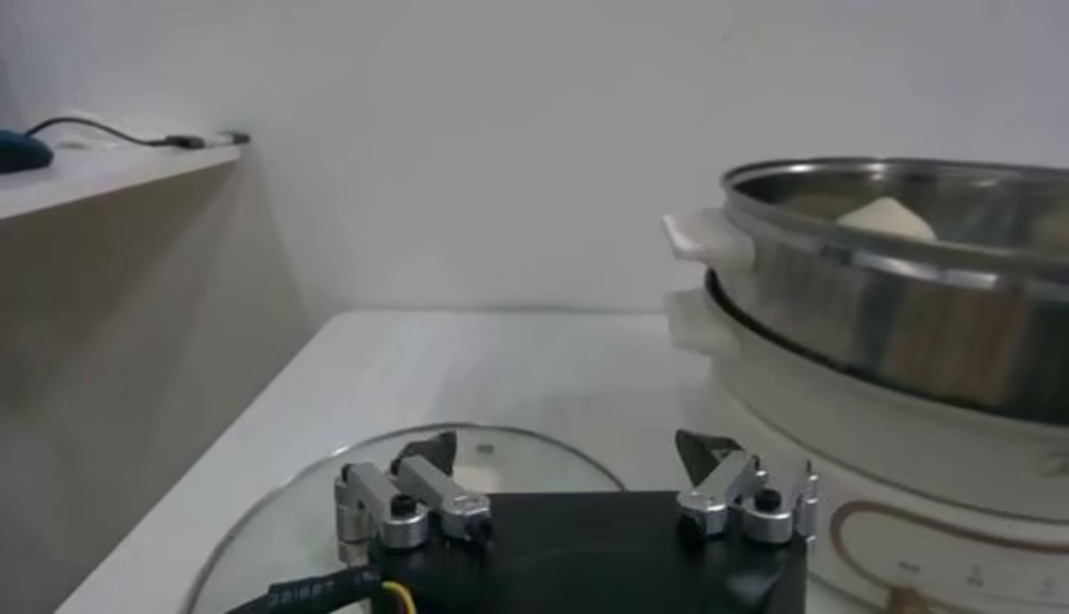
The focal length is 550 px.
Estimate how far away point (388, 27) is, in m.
0.589
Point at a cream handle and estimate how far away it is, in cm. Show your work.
Position in the image: (707, 239)
Edges: (670, 241), (750, 241)
Span in pixels = 750 - 670 = 80 px
True span ≈ 4.6 cm
Distance from the camera = focal length * true span / span in pixels = 550 * 4.6 / 80 = 31.6 cm
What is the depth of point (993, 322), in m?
0.228
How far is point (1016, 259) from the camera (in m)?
0.217
